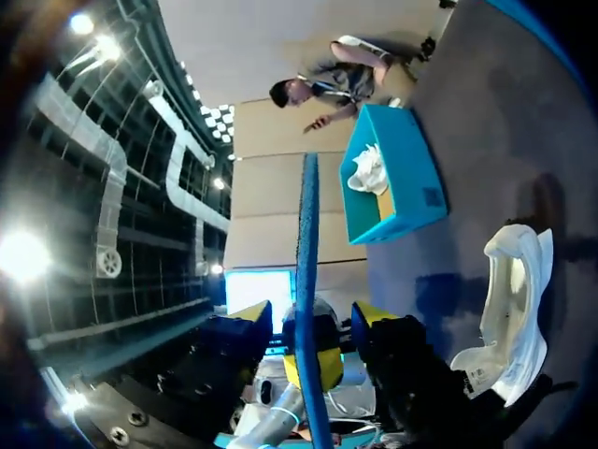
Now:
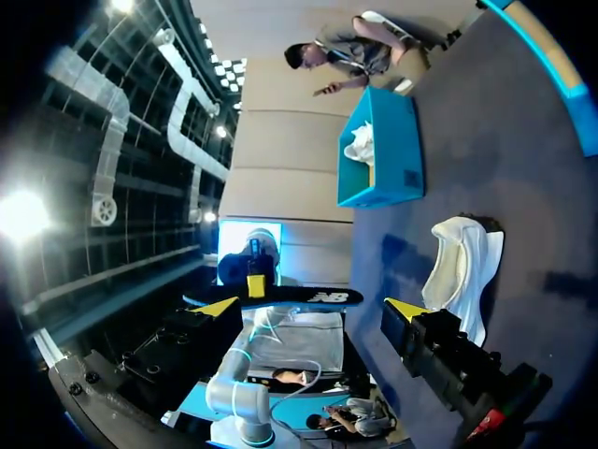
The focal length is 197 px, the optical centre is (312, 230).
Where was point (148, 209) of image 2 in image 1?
[153, 263]
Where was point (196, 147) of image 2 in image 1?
[196, 200]
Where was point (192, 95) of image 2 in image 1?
[187, 148]
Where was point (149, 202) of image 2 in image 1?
[153, 256]
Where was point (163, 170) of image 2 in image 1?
[164, 224]
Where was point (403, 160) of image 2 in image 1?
[418, 177]
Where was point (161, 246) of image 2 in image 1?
[169, 299]
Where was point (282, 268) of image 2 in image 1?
hidden
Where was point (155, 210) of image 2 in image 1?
[161, 263]
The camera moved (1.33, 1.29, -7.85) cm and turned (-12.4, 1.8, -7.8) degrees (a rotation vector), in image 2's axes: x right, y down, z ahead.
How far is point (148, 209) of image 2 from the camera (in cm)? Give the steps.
In image 1: (153, 263)
Lens distortion: too large to triangulate
Depth ≈ 345.5 cm
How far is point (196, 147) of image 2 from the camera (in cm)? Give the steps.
In image 1: (196, 200)
Lens distortion: too large to triangulate
Depth ≈ 443.0 cm
